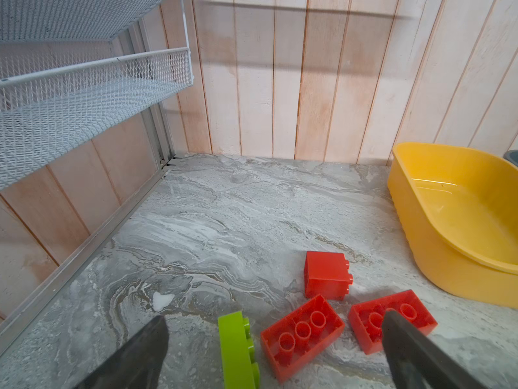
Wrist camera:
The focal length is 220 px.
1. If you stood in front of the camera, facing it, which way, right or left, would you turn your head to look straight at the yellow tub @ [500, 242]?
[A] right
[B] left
B
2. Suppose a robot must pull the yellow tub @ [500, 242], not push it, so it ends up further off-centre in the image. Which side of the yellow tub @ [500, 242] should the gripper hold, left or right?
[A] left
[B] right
B
